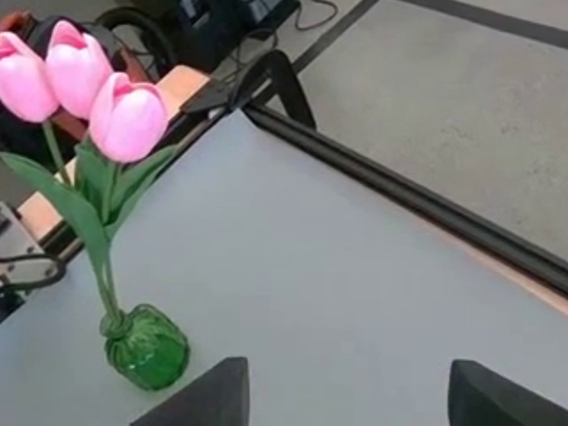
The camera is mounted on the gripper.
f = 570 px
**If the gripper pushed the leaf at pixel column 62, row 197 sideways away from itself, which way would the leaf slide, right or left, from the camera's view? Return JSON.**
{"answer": "left"}

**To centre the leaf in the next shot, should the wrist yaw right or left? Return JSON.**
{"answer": "left"}

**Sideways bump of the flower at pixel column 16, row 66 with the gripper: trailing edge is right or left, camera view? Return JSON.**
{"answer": "right"}

